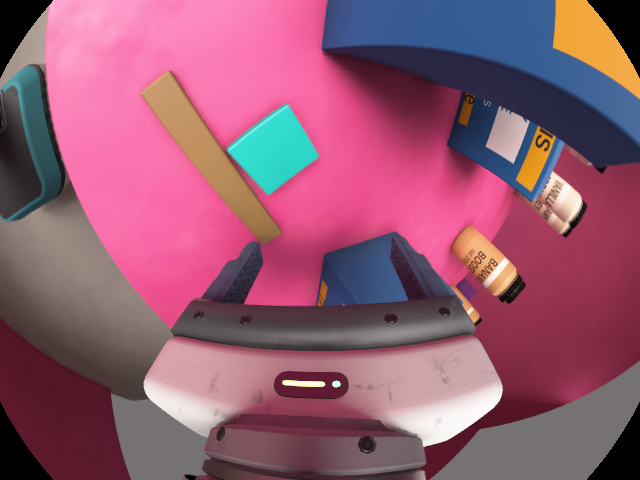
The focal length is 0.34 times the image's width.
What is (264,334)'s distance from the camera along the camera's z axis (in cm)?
6.4

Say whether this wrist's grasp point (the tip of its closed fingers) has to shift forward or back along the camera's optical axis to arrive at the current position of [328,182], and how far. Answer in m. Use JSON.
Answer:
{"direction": "forward", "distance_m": 0.023}

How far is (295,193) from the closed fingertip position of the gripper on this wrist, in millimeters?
55

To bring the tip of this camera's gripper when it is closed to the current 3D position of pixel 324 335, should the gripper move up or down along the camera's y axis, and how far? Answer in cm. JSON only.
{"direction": "down", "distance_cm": 2.2}

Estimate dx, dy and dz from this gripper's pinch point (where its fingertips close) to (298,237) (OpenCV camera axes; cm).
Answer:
(-2.6, -1.0, 5.2)

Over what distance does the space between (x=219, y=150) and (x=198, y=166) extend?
17mm

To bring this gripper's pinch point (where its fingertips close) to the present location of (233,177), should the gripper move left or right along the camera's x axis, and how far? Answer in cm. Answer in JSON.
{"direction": "left", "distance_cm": 6.4}

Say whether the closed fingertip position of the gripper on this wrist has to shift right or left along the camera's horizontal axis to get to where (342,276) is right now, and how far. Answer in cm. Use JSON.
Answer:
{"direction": "right", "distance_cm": 2.0}

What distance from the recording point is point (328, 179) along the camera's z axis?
0.18 metres

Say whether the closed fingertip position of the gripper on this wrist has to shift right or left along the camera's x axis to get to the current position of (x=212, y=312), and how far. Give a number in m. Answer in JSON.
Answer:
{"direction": "left", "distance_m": 0.046}

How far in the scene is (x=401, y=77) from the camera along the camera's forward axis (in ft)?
0.46

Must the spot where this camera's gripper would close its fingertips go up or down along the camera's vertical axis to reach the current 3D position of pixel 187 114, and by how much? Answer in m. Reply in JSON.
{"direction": "up", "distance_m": 0.081}

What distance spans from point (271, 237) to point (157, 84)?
0.500 ft

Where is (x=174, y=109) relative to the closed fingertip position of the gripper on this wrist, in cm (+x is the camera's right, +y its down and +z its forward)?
(-8.8, -8.3, -7.5)

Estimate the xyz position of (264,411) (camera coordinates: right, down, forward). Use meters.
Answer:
(-0.013, 0.041, 0.039)

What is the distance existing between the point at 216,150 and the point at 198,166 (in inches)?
0.63

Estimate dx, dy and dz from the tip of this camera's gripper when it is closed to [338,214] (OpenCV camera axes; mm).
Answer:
(15, -34, 57)

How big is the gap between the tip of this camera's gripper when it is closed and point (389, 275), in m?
0.11

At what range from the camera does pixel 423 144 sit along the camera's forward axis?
0.21m

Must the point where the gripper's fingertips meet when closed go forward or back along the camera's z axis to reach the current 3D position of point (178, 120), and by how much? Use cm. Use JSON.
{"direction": "back", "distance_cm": 7.0}
